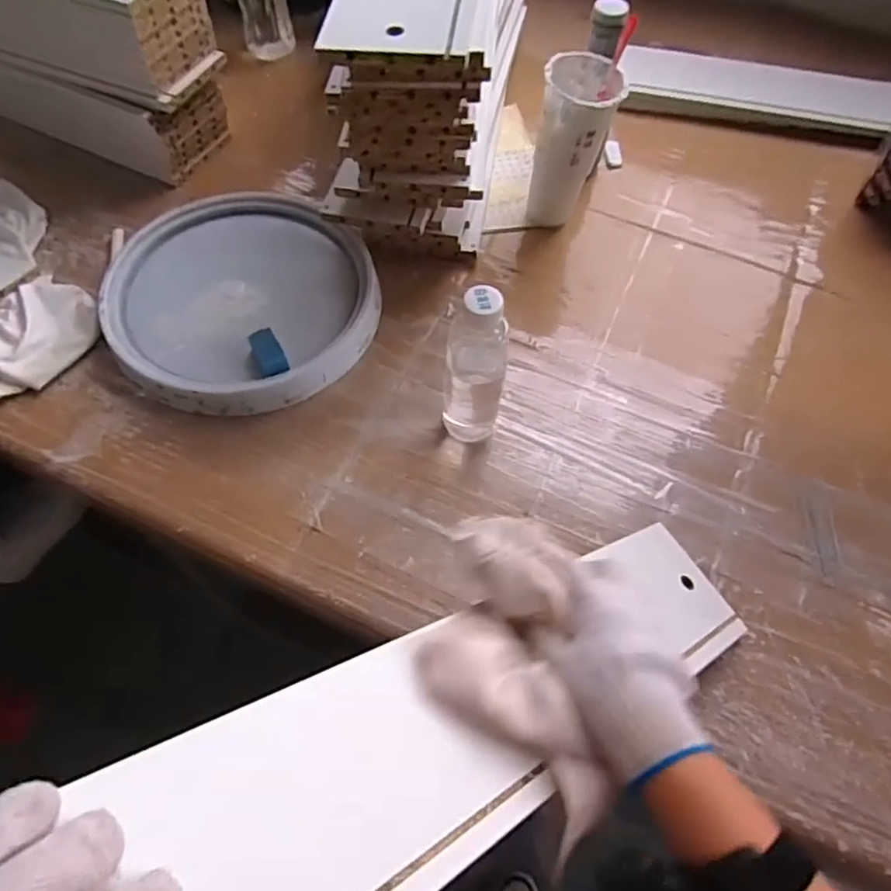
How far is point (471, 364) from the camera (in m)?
0.54
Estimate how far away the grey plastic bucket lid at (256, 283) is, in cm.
70.9
